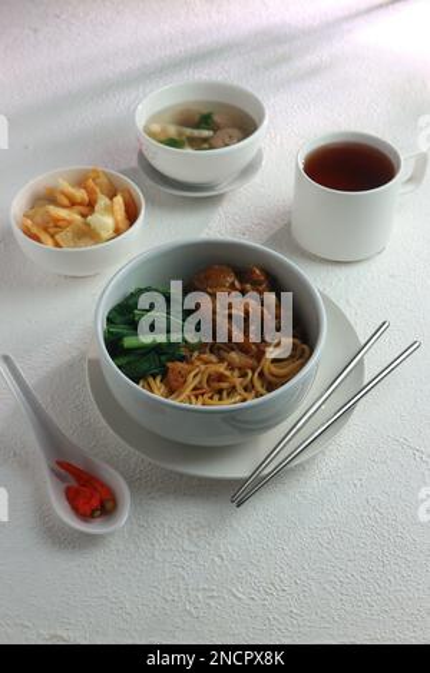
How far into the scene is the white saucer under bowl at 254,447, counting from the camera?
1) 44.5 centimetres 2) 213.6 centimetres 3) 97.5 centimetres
3
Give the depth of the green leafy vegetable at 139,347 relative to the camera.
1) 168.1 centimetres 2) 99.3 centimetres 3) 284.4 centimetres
2
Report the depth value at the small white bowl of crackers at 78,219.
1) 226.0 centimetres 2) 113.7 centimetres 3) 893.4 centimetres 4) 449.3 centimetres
2
